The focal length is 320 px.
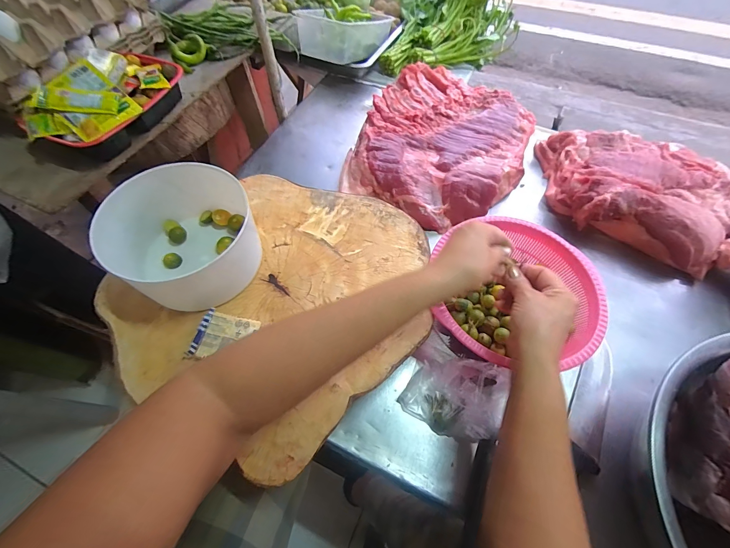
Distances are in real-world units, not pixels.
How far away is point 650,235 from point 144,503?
29.00 inches

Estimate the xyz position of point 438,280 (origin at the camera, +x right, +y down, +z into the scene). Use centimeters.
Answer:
(7.3, 0.6, 31.6)

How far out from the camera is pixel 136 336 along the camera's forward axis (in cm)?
39.4

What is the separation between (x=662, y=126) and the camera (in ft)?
6.00

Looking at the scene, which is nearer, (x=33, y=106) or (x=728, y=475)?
(x=728, y=475)

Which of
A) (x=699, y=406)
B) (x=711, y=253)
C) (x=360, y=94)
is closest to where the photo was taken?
(x=699, y=406)

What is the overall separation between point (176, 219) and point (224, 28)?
452 millimetres

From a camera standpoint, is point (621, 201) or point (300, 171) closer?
point (621, 201)

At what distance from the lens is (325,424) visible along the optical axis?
1.150 ft

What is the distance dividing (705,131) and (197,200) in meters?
2.59

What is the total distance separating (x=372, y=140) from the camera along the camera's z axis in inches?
24.58

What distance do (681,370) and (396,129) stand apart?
22.58 inches

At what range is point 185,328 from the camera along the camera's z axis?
0.40 m

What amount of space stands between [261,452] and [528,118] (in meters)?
0.76

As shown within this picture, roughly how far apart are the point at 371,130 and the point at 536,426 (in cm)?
57.6

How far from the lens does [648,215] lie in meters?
0.53

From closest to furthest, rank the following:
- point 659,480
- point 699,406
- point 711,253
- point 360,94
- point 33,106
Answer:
1. point 659,480
2. point 699,406
3. point 33,106
4. point 711,253
5. point 360,94

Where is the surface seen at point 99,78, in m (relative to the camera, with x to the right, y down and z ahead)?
(-0.375, -0.276, 0.449)

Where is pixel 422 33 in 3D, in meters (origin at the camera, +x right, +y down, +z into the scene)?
(0.144, -0.609, 0.804)

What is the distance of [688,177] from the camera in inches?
21.75

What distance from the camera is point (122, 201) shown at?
384mm

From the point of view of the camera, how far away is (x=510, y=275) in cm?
39.2

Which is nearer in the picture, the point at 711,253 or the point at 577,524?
the point at 577,524
